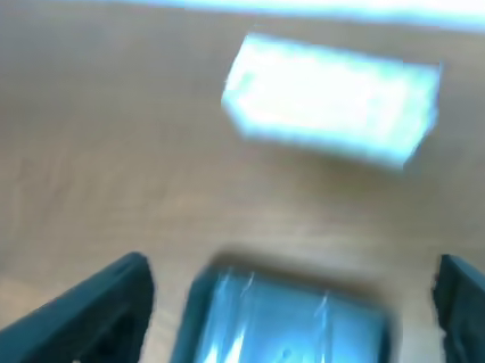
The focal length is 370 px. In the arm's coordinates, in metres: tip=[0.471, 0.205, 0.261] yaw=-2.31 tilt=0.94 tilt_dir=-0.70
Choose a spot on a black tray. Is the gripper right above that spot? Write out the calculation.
Black tray: pixel (284, 312)
Where the gripper would land: (330, 286)
Offset right in the picture ≈ -0.044 m
Offset up in the picture ≈ -0.023 m
Picture right, in the arm's axes = (cos(yaw), sin(yaw)) = (cos(-2.31), sin(-2.31)) = (-0.674, -0.739)
Picture up, in the arm's axes = (-sin(yaw), cos(yaw)) = (0.739, -0.674)
Move = offset right × picture right + offset up × picture up = -0.044 × (-0.674, -0.739) + (-0.023) × (0.739, -0.674) = (0.013, 0.048) m
Target = tip + move = (0.471, 0.205) + (0.013, 0.048) = (0.484, 0.253) m
Length of the move = √(0.013² + 0.048²) = 0.050 m
Lined up (within 0.02 m)? 0.050 ≥ 0.02, so no
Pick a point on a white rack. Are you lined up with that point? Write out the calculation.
White rack: pixel (328, 95)
Where the gripper would land: (330, 286)
Offset right in the picture ≈ 0.002 m
Offset up in the picture ≈ 0.155 m
Picture right, in the arm's axes = (cos(yaw), sin(yaw)) = (cos(-2.31), sin(-2.31)) = (-0.674, -0.739)
Picture up, in the arm's axes = (-sin(yaw), cos(yaw)) = (0.739, -0.674)
Move = offset right × picture right + offset up × picture up = 0.002 × (-0.674, -0.739) + 0.155 × (0.739, -0.674) = (0.113, -0.106) m
Target = tip + move = (0.471, 0.205) + (0.113, -0.106) = (0.584, 0.099) m
Length of the move = √(0.113² + (-0.106)²) = 0.155 m
Lined up (within 0.02 m)? 0.155 ≥ 0.02, so no
